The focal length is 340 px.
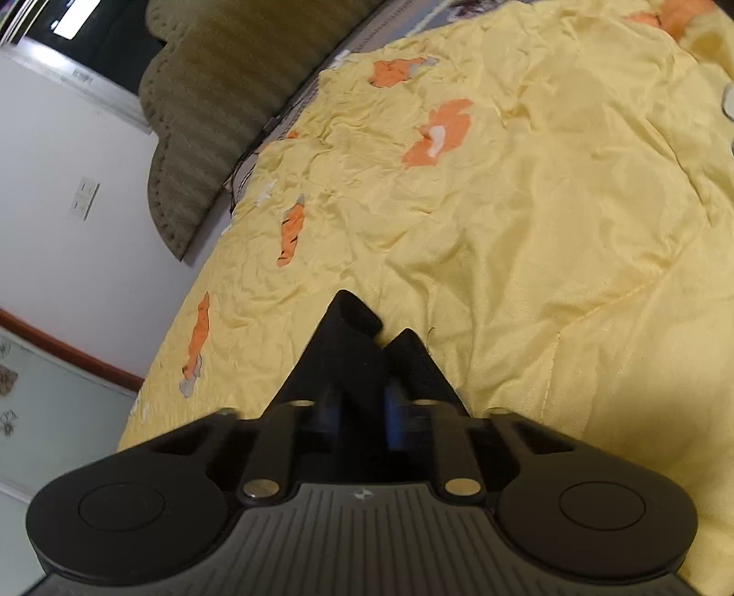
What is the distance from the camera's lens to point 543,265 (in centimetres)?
13.7

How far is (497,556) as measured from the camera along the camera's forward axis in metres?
0.04

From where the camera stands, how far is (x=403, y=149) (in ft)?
0.91

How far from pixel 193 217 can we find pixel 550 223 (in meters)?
1.35

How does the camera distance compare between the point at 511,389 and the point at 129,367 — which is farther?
the point at 129,367

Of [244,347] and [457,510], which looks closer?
[457,510]

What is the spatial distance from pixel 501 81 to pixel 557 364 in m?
0.23

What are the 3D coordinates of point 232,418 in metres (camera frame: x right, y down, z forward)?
(-0.034, 0.029, 0.082)

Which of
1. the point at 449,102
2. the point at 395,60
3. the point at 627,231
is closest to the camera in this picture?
the point at 627,231

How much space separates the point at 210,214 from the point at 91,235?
557 millimetres

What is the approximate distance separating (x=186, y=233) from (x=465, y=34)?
1245 mm

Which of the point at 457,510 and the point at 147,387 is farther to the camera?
the point at 147,387

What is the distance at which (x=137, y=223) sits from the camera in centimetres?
115.4

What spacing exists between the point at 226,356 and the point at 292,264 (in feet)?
0.45

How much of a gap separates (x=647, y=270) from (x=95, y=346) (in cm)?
189.8

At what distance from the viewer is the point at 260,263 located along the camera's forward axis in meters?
0.40

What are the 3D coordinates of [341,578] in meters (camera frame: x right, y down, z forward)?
(-0.003, 0.040, 0.039)

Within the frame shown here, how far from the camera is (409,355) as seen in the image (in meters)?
0.15

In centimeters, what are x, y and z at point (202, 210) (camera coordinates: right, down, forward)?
(-63.2, -38.2, 121.1)

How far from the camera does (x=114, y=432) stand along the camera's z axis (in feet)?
3.90

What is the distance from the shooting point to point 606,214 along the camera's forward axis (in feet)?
0.42

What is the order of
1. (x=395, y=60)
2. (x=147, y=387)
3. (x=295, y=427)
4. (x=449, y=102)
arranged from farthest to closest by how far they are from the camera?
(x=147, y=387) → (x=395, y=60) → (x=449, y=102) → (x=295, y=427)

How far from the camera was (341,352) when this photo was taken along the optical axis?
15.0 cm
